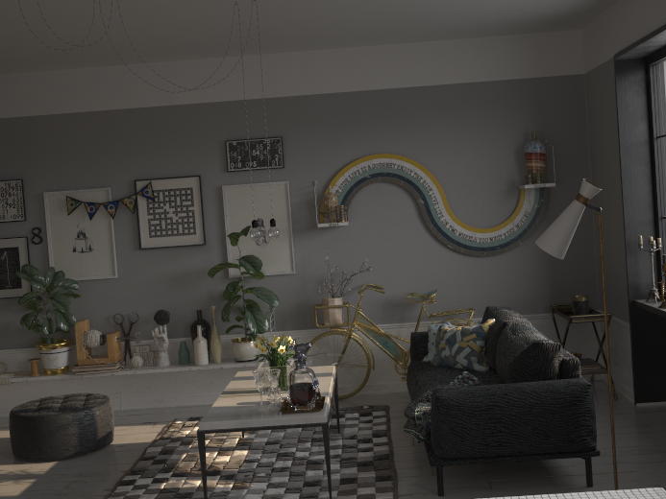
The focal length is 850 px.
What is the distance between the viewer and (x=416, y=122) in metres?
7.28

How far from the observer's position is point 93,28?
5858 millimetres

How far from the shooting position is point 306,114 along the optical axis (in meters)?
7.31

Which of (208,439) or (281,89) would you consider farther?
(281,89)

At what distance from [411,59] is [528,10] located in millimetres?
1267

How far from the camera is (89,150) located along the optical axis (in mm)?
7401

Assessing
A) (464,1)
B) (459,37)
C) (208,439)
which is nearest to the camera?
(464,1)

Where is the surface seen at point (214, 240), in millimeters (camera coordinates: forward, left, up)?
(7402, 1028, 81)

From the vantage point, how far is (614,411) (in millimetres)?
6256

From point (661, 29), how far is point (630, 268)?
1.86m

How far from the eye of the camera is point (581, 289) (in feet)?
24.0

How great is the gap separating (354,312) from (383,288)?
334 mm

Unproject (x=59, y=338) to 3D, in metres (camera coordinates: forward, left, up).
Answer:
(7.50, 2.41, -0.78)

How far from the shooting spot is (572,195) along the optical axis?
23.8 feet

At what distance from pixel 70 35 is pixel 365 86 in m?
2.48

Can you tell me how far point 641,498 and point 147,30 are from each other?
482 centimetres

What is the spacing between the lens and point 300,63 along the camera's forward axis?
729 centimetres

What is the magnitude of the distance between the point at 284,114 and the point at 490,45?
1855 millimetres

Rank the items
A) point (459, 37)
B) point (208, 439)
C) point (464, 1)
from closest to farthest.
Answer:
point (464, 1)
point (208, 439)
point (459, 37)

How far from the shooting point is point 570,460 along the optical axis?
521 cm

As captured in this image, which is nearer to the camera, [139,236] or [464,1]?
[464,1]

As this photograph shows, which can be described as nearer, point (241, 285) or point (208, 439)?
point (208, 439)

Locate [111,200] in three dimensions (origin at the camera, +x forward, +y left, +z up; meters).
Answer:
(7.42, 1.93, 0.43)
